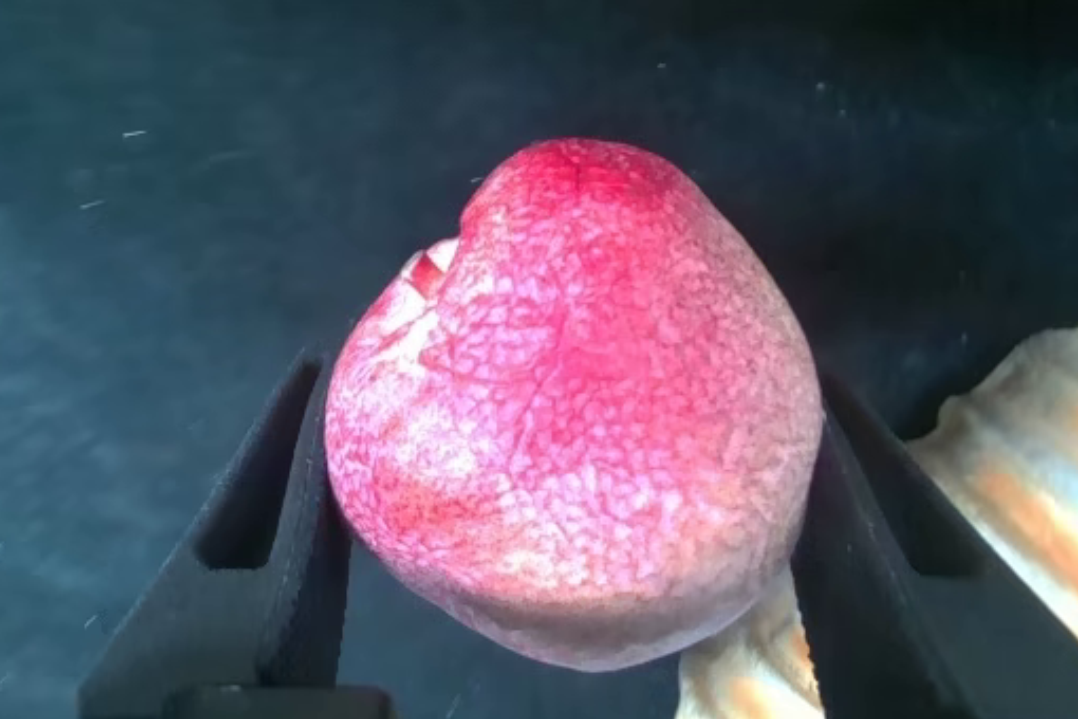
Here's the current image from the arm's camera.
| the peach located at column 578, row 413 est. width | 6.4 cm. |
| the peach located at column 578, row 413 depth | 7.8 cm. |
